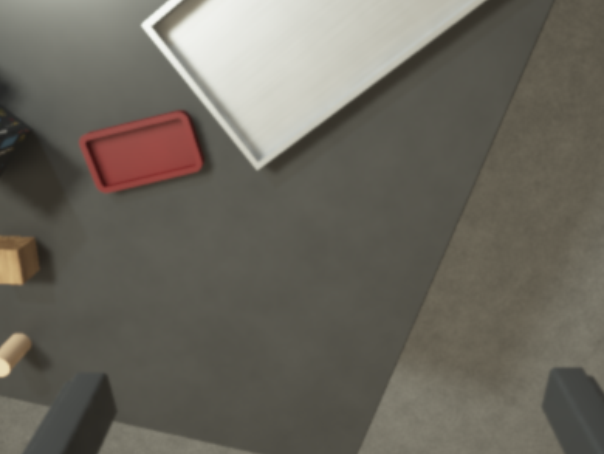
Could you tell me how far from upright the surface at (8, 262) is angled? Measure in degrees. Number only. 90
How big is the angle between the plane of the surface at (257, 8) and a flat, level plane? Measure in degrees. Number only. 0
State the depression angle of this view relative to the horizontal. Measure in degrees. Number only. 70
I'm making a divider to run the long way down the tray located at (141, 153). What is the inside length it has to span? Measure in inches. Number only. 3.1
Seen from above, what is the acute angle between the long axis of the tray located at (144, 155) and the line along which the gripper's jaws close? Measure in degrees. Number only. 12
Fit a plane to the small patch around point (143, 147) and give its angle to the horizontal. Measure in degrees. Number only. 0
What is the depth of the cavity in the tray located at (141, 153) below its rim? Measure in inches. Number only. 0.3
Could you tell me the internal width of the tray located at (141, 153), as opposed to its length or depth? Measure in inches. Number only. 1.5
